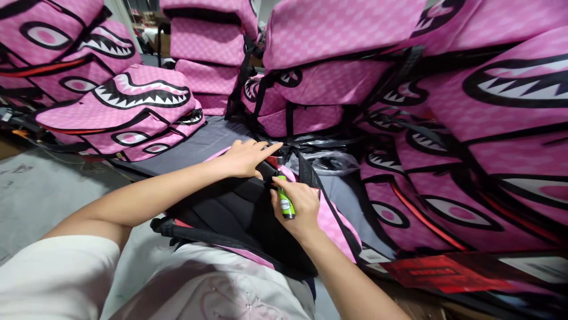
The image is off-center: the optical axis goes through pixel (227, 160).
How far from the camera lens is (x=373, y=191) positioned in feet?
1.542

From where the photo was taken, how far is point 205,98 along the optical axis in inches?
28.40

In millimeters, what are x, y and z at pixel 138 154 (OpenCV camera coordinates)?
(-345, -33, 544)

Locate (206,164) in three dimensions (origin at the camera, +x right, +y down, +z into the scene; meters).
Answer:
(-0.035, 0.009, 0.235)

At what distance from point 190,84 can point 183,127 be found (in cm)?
28.1

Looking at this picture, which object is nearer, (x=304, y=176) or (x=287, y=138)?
(x=304, y=176)

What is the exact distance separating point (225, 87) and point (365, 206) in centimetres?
83.5

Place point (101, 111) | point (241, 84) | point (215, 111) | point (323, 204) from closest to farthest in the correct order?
point (323, 204)
point (101, 111)
point (241, 84)
point (215, 111)

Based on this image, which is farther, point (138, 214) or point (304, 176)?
point (304, 176)

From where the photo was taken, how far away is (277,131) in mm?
641

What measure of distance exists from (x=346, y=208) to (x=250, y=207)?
1.193 ft

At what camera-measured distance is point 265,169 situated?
12.43 inches

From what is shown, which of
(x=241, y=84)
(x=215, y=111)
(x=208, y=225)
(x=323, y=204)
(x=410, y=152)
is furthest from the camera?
(x=215, y=111)

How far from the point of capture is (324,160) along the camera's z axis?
0.618 metres

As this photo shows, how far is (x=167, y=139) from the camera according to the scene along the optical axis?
22.18 inches

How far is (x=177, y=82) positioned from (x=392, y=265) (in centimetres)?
94.9

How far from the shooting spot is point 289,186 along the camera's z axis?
25.1 centimetres

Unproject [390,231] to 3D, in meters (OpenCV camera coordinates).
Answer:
(0.469, 0.269, 0.403)

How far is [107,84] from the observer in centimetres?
53.0

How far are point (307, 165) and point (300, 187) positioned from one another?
7.9 cm

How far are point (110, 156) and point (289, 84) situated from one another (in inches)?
32.14

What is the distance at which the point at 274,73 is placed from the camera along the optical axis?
49.0 cm

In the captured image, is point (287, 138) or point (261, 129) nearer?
point (287, 138)
